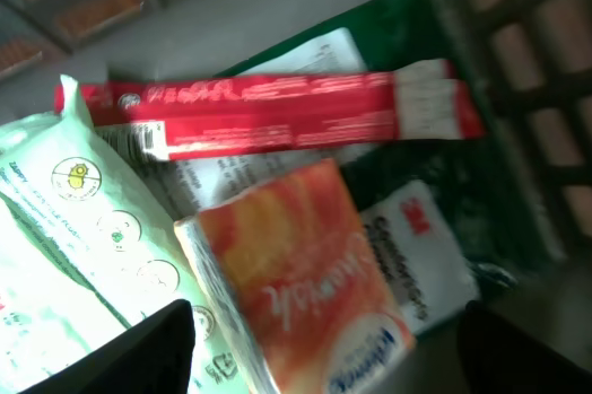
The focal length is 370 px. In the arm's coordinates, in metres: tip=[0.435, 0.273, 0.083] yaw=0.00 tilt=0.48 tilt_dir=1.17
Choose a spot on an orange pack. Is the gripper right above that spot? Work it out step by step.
Orange pack: at (297, 269)
Where the gripper would land: (314, 309)
Offset right in the picture ≈ -0.005 m
Offset up in the picture ≈ 0.011 m
Picture right, in the arm's axes = (cos(yaw), sin(yaw)) = (cos(0.00), sin(0.00)) = (1.000, 0.000)
Picture up, in the arm's axes = (-sin(yaw), cos(yaw)) = (0.000, 1.000)
Move = offset right * picture right + offset up * picture up = -0.005 * (1.000, 0.000) + 0.011 * (0.000, 1.000) = (-0.005, 0.011) m
Target = tip + move = (0.435, 0.273) + (-0.005, 0.011) = (0.430, 0.284) m
Distance to move = sqrt((-0.005)^2 + 0.011^2) = 0.012 m
Lined up (within 0.02 m)? 0.012 < 0.02, so yes
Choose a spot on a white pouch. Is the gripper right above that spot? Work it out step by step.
White pouch: at (129, 230)
Where the gripper would land: (314, 309)
Offset right in the picture ≈ -0.054 m
Offset up in the picture ≈ 0.021 m
Picture right, in the arm's axes = (cos(yaw), sin(yaw)) = (cos(0.00), sin(0.00)) = (1.000, 0.000)
Picture up, in the arm's axes = (-sin(yaw), cos(yaw)) = (0.000, 1.000)
Move = offset right * picture right + offset up * picture up = -0.054 * (1.000, 0.000) + 0.021 * (0.000, 1.000) = (-0.054, 0.021) m
Target = tip + move = (0.435, 0.273) + (-0.054, 0.021) = (0.381, 0.294) m
Distance to move = sqrt((-0.054)^2 + 0.021^2) = 0.058 m
Lined up (within 0.02 m)? 0.058 >= 0.02, so no
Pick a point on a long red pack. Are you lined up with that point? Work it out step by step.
Long red pack: at (276, 106)
Where the gripper would land: (314, 309)
Offset right in the picture ≈ -0.009 m
Offset up in the picture ≈ 0.062 m
Picture right, in the arm's axes = (cos(yaw), sin(yaw)) = (cos(0.00), sin(0.00)) = (1.000, 0.000)
Picture up, in the arm's axes = (-sin(yaw), cos(yaw)) = (0.000, 1.000)
Move = offset right * picture right + offset up * picture up = -0.009 * (1.000, 0.000) + 0.062 * (0.000, 1.000) = (-0.009, 0.062) m
Target = tip + move = (0.435, 0.273) + (-0.009, 0.062) = (0.426, 0.335) m
Distance to move = sqrt((-0.009)^2 + 0.062^2) = 0.063 m
Lined up (within 0.02 m)? 0.063 >= 0.02, so no
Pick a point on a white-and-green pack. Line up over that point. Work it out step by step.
White-and-green pack: at (61, 236)
Where the gripper would land: (314, 309)
Offset right in the picture ≈ -0.074 m
Offset up in the picture ≈ 0.019 m
Picture right, in the arm's axes = (cos(yaw), sin(yaw)) = (cos(0.00), sin(0.00)) = (1.000, 0.000)
Picture up, in the arm's axes = (-sin(yaw), cos(yaw)) = (0.000, 1.000)
Move = offset right * picture right + offset up * picture up = -0.074 * (1.000, 0.000) + 0.019 * (0.000, 1.000) = (-0.074, 0.019) m
Target = tip + move = (0.435, 0.273) + (-0.074, 0.019) = (0.361, 0.292) m
Distance to move = sqrt((-0.074)^2 + 0.019^2) = 0.076 m
Lined up before moving (within 0.02 m)? 0.076 >= 0.02, so no
